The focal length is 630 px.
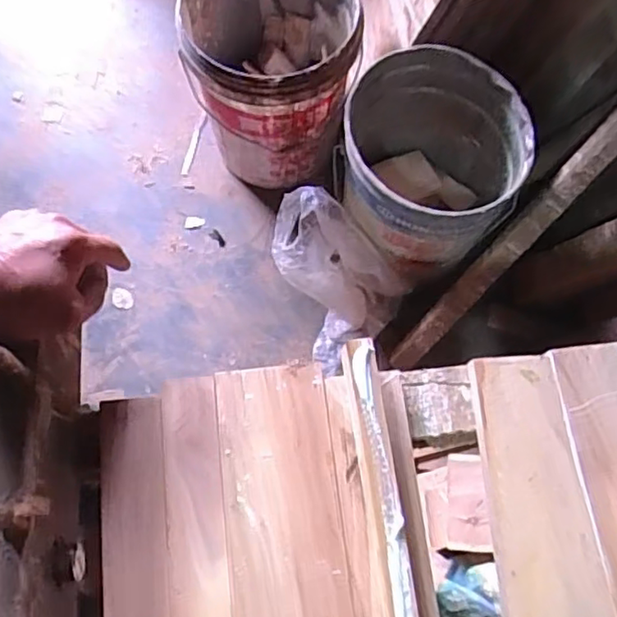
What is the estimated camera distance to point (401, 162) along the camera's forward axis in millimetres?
1288

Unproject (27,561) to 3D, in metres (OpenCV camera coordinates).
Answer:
(-0.193, 0.174, 0.434)

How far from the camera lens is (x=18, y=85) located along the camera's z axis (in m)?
1.487

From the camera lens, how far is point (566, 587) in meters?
0.480

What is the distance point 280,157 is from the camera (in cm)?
123.3

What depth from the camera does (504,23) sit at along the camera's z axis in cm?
101.1

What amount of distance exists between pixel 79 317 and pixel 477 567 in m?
0.773

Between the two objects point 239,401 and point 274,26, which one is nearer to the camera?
point 239,401

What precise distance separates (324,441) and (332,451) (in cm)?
1.0

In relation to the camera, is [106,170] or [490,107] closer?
[490,107]

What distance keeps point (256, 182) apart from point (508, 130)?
1.756 ft

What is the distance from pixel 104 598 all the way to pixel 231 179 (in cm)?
104.4

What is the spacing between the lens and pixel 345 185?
3.677ft

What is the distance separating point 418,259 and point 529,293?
0.230 meters

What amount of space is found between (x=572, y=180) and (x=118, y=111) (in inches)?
40.35

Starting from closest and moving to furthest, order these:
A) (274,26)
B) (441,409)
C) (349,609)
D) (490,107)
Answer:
(349,609) < (441,409) < (490,107) < (274,26)

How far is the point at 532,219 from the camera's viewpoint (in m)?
1.025

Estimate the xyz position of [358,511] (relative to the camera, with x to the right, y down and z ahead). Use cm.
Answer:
(3.9, 15.9, 49.3)

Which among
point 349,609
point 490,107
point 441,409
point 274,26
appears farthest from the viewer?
point 274,26

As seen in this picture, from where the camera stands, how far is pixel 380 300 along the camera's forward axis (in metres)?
1.200

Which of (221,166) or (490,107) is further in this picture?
(221,166)

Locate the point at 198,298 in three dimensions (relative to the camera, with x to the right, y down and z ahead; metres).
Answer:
(-0.223, -0.021, 1.287)

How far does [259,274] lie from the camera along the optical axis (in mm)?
1294
